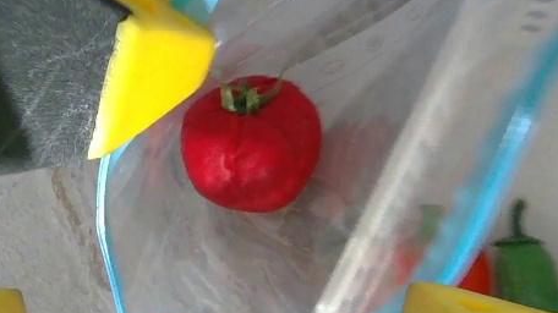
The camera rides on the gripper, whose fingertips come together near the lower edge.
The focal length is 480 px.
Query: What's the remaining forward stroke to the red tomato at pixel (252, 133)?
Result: 13.4cm
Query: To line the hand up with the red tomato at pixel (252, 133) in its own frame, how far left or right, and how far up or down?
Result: right by 2.0cm, down by 2.6cm
